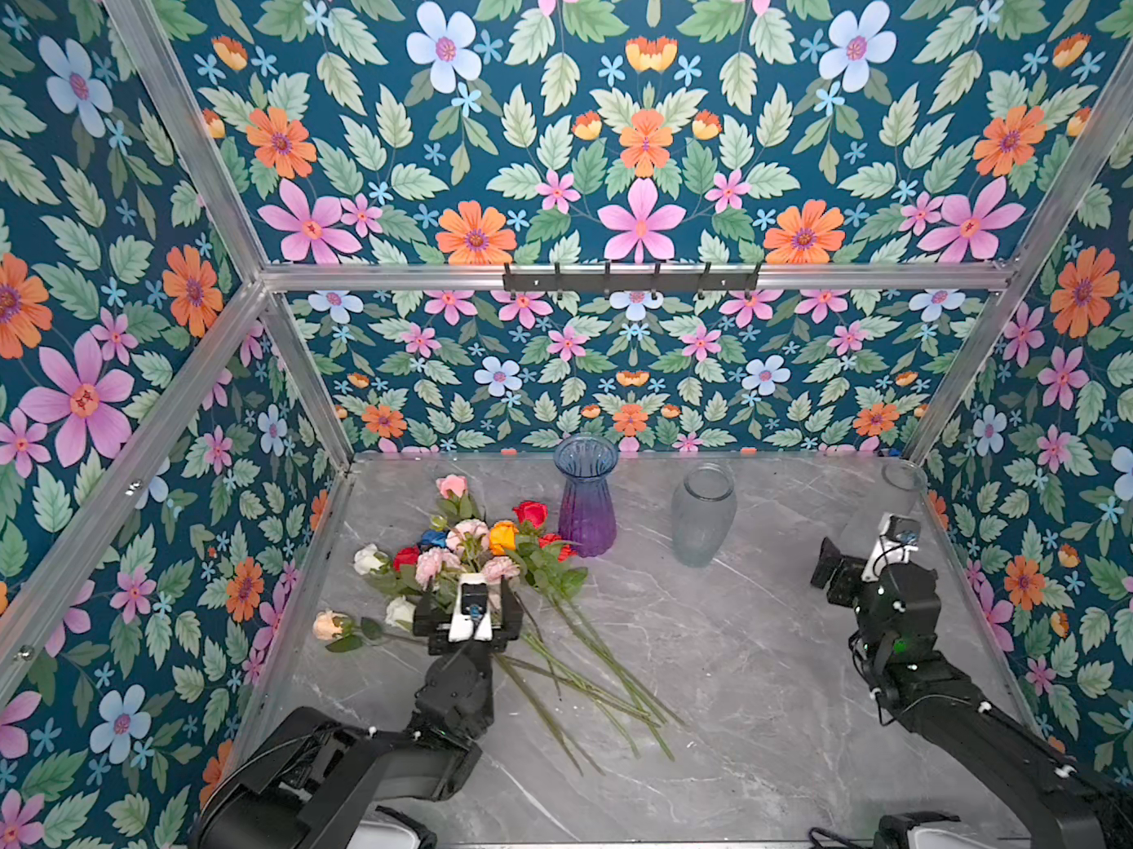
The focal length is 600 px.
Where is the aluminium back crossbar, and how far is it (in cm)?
(638, 280), 94.3 cm
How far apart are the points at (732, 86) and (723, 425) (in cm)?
58.3
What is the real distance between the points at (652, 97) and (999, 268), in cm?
60.1
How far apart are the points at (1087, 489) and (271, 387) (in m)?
1.269
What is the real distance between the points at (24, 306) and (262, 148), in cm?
38.0
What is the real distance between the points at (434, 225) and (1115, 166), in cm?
93.4
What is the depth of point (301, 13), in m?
0.699
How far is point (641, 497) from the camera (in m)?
1.158
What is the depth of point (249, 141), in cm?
80.8
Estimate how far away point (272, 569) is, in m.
1.026
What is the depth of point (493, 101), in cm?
76.8
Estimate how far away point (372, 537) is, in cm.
109.0
